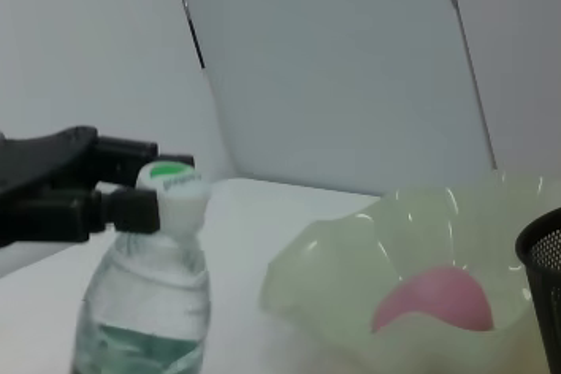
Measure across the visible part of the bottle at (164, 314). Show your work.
True span ~ 6.0 cm
Edge pixels: (83, 302), (210, 321)
Apparent span = sqrt((210 - 83)**2 + (321 - 302)**2) = 128 px
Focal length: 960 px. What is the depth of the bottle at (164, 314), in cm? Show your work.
Distance = focal length * true span / apparent span = 960 * 6.0 / 128 = 45.0 cm
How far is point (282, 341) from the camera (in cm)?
61.7
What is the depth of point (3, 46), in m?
0.94
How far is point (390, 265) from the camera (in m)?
0.63
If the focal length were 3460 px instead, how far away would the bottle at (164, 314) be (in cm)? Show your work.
Distance = focal length * true span / apparent span = 3460 * 6.0 / 128 = 162.2 cm
